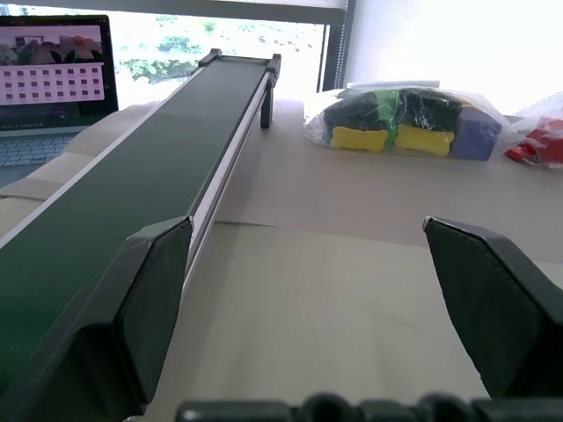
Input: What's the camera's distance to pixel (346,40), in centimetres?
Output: 73.1 cm
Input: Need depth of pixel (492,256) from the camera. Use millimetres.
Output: 73 mm
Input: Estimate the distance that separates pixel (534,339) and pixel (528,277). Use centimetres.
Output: 1.2 cm
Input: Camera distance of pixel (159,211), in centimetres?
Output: 18.4 cm
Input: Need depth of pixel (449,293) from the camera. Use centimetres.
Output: 9.1 cm
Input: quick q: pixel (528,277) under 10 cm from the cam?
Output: Yes
